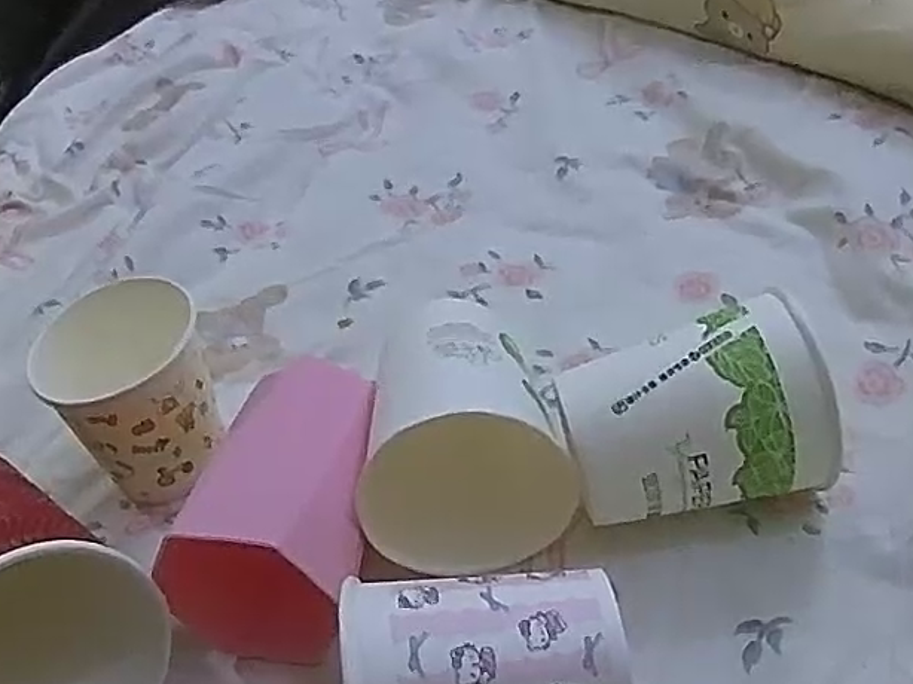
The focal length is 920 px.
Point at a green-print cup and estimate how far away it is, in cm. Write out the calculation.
Position in the image: (698, 420)
Edge pixels: (573, 451), (831, 377)
Size in pixels = √((831 - 573)² + (451 - 377)²) = 268 px
Real size ≈ 8.2 cm
Depth = focal length · real size / size in pixels = 920 · 8.2 / 268 = 28.1 cm
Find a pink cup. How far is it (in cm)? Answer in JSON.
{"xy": [274, 516], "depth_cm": 26.9}
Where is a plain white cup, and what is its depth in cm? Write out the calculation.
Position in the image: (467, 442)
Edge pixels: (369, 436), (564, 436)
Size in pixels = 564 - 369 = 195 px
Real size ≈ 5.8 cm
Depth = focal length · real size / size in pixels = 920 · 5.8 / 195 = 27.4 cm
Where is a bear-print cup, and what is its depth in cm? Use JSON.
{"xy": [133, 397], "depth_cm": 30.9}
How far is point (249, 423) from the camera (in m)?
0.306
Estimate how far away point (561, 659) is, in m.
0.222
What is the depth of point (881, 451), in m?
0.301
